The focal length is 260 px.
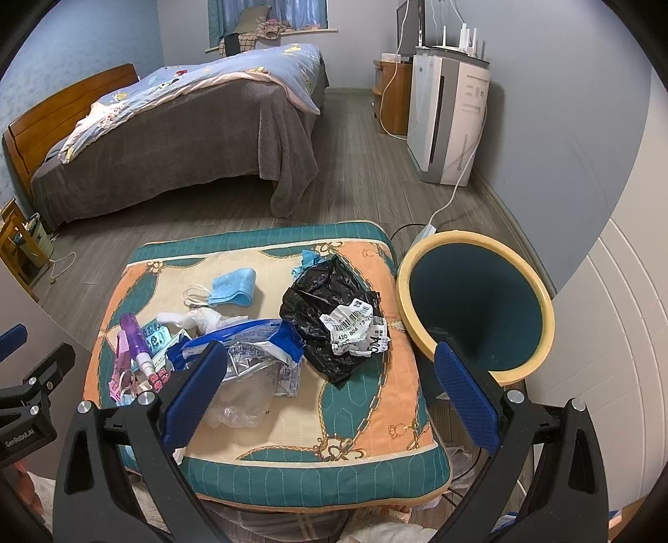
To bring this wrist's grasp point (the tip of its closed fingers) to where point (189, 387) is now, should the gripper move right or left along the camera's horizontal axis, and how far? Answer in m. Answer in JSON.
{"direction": "left", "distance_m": 0.049}

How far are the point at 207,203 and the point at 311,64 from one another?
0.909 meters

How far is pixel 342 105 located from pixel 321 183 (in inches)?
62.02

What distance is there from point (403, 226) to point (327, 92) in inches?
103.42

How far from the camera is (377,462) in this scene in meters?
0.206

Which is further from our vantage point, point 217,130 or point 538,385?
point 217,130

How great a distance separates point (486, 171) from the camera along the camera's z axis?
898mm

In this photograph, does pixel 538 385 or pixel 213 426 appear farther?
pixel 538 385

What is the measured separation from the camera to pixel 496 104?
0.697 meters

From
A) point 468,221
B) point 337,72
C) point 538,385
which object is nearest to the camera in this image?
point 538,385

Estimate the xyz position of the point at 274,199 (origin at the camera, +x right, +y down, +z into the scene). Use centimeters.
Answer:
(-19.0, -25.6, 84.6)

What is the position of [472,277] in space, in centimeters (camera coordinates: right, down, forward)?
(26.3, 0.6, 42.4)

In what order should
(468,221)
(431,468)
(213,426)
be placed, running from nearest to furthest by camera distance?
(431,468) → (213,426) → (468,221)

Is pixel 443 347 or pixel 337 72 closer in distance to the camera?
pixel 443 347

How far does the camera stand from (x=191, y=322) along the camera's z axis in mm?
316

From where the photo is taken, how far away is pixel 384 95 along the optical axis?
125.1 cm

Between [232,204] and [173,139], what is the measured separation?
1.195ft

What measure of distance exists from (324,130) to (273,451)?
1.712m

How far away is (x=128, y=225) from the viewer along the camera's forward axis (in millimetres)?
923

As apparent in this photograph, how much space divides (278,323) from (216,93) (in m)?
0.780

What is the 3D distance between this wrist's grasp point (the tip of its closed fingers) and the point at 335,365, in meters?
0.160

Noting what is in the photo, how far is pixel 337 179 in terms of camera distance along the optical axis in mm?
1038

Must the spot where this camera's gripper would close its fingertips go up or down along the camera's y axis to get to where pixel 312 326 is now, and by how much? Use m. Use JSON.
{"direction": "down", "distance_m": 0.024}

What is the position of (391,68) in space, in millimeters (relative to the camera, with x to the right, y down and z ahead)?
(356, -1192, 1110)

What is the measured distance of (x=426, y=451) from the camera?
21.6 centimetres

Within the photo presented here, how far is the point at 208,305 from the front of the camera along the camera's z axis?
355mm

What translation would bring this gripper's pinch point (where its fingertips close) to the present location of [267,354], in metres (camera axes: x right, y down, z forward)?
(-0.063, 0.043, 0.110)
